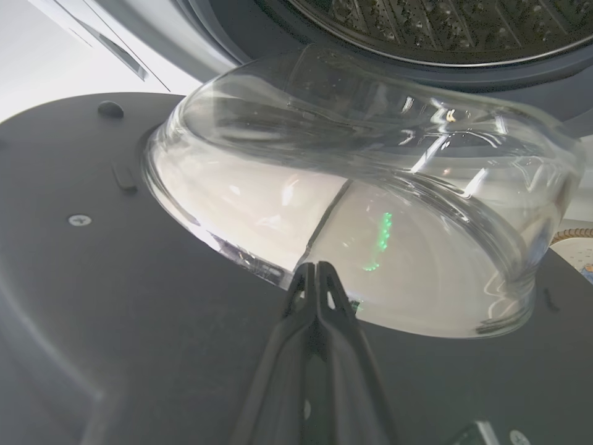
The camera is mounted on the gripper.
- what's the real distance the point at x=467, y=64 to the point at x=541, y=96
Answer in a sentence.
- As the crow flies, the point at x=467, y=64 to the point at x=541, y=96 is 8.6 cm.
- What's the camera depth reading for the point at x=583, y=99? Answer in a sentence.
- The point at x=583, y=99 sits 20.4 cm from the camera.
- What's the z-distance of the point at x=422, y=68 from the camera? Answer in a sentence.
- In camera coordinates, the point at x=422, y=68 has a depth of 32.1 cm.
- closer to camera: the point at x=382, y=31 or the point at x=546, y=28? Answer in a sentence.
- Measured from the camera, the closer of the point at x=382, y=31 and the point at x=546, y=28 is the point at x=546, y=28.
